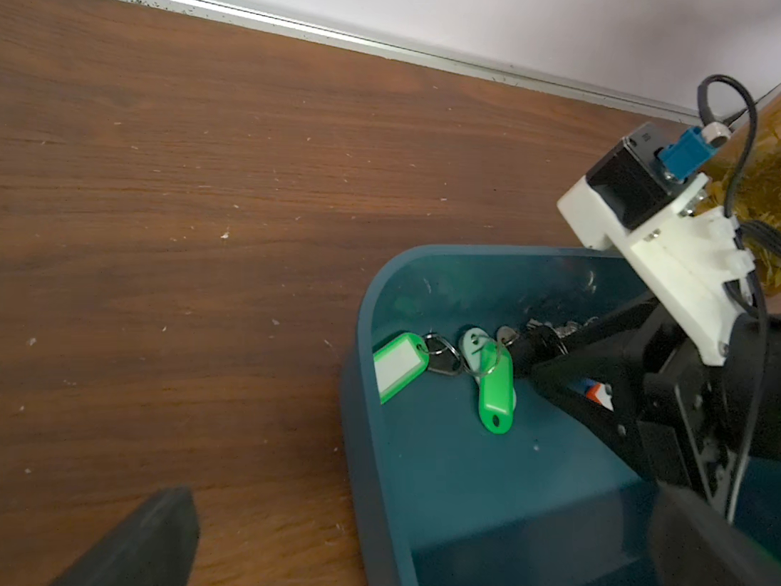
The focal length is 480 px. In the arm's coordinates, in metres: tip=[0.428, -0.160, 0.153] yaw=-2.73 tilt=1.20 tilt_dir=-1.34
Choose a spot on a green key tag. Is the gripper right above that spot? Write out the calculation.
Green key tag: pixel (401, 358)
Where the gripper would land: (268, 575)
Error right in the image ≈ 0.048 m
Error up in the image ≈ 0.088 m
Image right, in the arm's axes = (cos(yaw), sin(yaw)) = (cos(-2.73), sin(-2.73)) = (-0.916, -0.400)
Image up, in the arm's axes = (-sin(yaw), cos(yaw)) = (0.400, -0.916)
Move = error right × image right + error up × image up = 0.048 × (-0.916, -0.400) + 0.088 × (0.400, -0.916) = (-0.009, -0.100) m
New position = tip + move = (0.428, -0.160) + (-0.009, -0.100) = (0.419, -0.260) m
Length of the move = √((-0.009)² + (-0.100)²) = 0.100 m
Lined up (within 0.02 m)? 0.100 ≥ 0.02, so no
